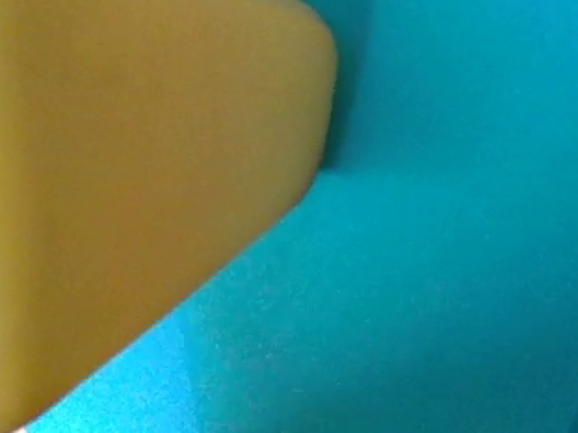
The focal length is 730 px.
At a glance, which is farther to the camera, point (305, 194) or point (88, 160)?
point (305, 194)

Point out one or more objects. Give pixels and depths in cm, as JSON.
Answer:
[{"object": "paper", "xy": [467, 272], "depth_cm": 6.2}]

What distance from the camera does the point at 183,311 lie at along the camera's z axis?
0.08 meters

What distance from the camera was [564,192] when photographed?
58 millimetres

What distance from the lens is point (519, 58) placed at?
0.189 feet

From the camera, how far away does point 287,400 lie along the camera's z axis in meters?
0.07

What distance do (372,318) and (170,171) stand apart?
2.7 cm

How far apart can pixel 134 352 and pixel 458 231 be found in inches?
1.68

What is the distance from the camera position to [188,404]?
83mm

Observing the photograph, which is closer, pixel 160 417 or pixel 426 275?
pixel 426 275

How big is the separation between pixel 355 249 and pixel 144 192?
2.6 centimetres

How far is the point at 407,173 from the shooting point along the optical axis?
0.06 meters

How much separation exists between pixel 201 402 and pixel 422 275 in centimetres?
3.1

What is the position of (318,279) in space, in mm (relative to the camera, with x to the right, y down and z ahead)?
(3, 6, 70)

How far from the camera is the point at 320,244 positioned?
0.226 feet

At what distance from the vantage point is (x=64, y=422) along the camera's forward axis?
0.10 m

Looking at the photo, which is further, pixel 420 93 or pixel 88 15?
pixel 420 93

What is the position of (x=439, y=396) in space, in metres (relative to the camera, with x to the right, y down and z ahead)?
(0.013, 0.016, 0.066)
